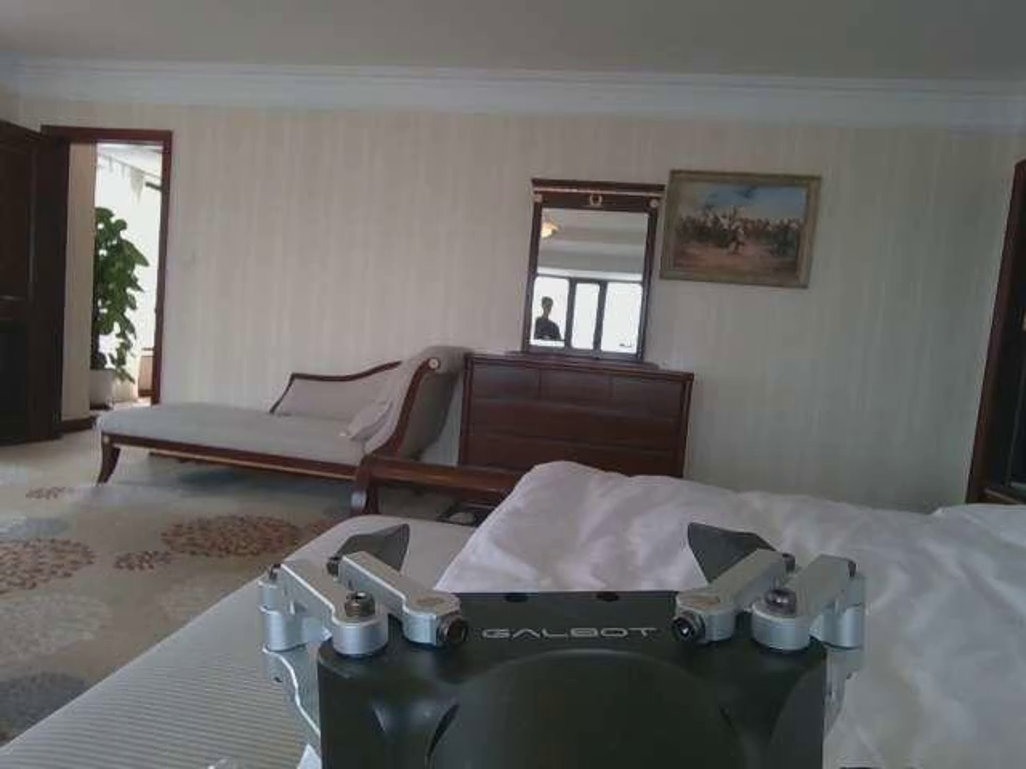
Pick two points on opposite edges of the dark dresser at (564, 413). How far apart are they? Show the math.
Real size ≈ 111.5 cm
Edge pixels: (464, 407), (686, 422)
Size in pixels = √((686 - 464)² + (422 - 407)²) = 223 px
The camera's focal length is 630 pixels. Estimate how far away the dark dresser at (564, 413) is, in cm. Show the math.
Distance from the camera = focal length × real size / size in pixels = 630 × 111.5 / 223 = 315.0 cm
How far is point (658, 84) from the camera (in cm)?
345.8
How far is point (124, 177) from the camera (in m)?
4.565
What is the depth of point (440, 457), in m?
3.641
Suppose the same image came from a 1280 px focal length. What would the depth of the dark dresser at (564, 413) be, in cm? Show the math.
Distance from the camera = focal length × real size / size in pixels = 1280 × 111.5 / 223 = 640.0 cm
